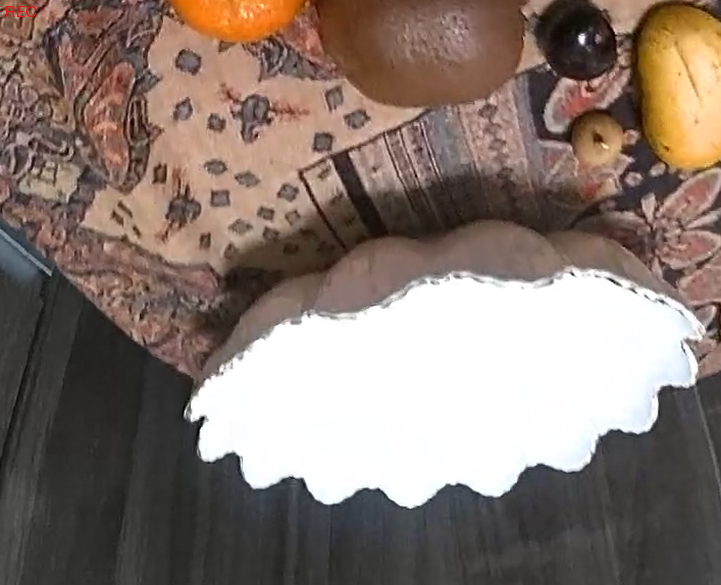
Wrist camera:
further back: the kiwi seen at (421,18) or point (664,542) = Point (664,542)
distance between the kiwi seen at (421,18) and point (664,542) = 54.9 centimeters
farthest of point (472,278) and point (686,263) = Point (686,263)
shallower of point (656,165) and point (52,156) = Point (52,156)
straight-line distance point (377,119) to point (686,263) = 23.4 centimeters
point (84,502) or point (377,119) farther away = Point (84,502)
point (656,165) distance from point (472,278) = 12.6 centimeters
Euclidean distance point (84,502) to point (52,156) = 27.1 centimeters
